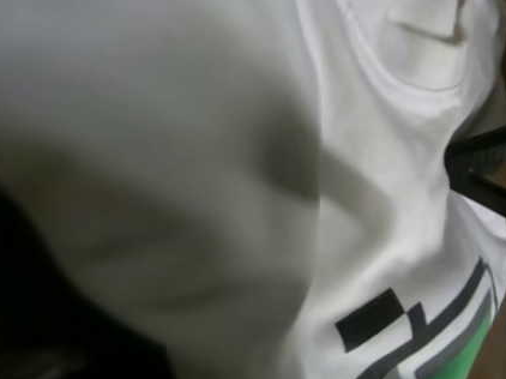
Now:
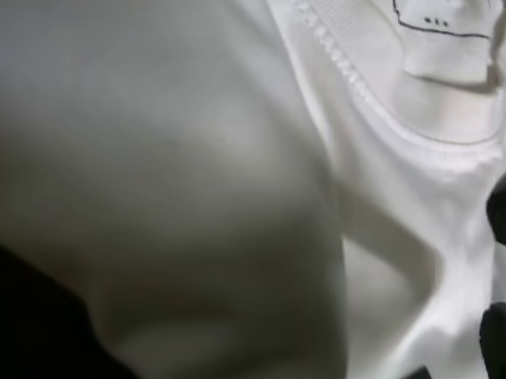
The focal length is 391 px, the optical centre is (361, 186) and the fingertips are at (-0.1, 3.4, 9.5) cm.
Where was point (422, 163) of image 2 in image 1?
[399, 105]
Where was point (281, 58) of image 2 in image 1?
out of view
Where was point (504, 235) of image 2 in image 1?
[456, 182]
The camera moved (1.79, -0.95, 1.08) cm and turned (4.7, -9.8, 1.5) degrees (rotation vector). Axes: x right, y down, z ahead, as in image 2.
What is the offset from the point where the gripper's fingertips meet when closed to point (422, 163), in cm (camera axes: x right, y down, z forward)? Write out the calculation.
Same point in image 1: (399, 105)
Lens distortion: small
Corrected for the turn = (399, 105) rotated by (-4.7, 9.8, -1.5) degrees = (466, 134)
Shift in x = 466 − 422 = 44 px
Pixels from centre = 466 − 361 = 105 px
Depth = (focal length × move right − pixels from centre × move ahead) ÷ shift = (391 × 1.79 − 105 × 1.08) ÷ 44 = (699.89 − 113.4) ÷ 44 = 586.49 ÷ 44 = 13.3 cm
Right of the camera = (x − centre x) × depth ÷ focal length = (422 − 361) × 13.3 ÷ 391 = 2.1 cm
Down from the camera = (y − centre y) × depth ÷ focal length = (163 − 186) × 13.3 ÷ 391 = -0.8 cm
Offset = (right, down, depth) − fingertips = (2.1, -0.8, 13.3) − (-0.1, 3.4, 9.5) = (2.2, -4.2, 3.8) cm
Is that point where the fingertips would close? no
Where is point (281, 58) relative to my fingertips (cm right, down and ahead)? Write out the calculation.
Same point in image 1: out of view, so can't triangulate
Depth ≈ 10.3 cm
Right of the camera = (x − centre x) × depth ÷ focal length = (281 − 361) × 10.3 ÷ 391 = -2.1 cm
Down from the camera = (y − centre y) × depth ÷ focal length = (58 − 186) × 10.3 ÷ 391 = -3.4 cm
Offset = (right, down, depth) − fingertips = (-2.1, -3.4, 10.3) − (-0.1, 3.4, 9.5) = (-2.0, -6.8, 0.8) cm
Is that point where the fingertips would close? no
